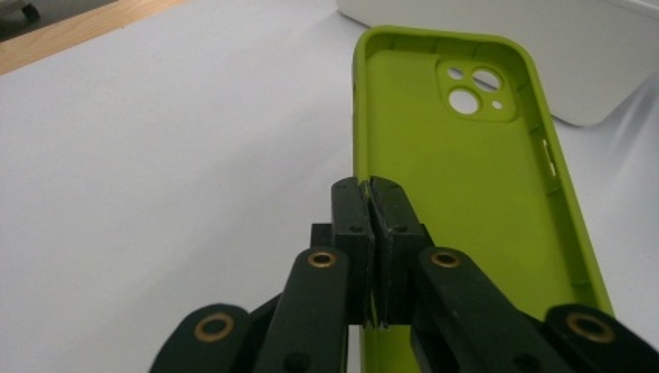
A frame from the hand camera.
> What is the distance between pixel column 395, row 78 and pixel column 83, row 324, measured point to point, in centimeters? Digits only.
19.7
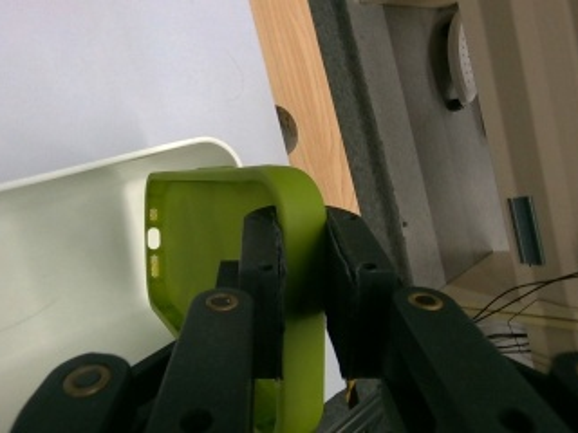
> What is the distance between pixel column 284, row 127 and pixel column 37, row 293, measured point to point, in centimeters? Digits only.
25.3
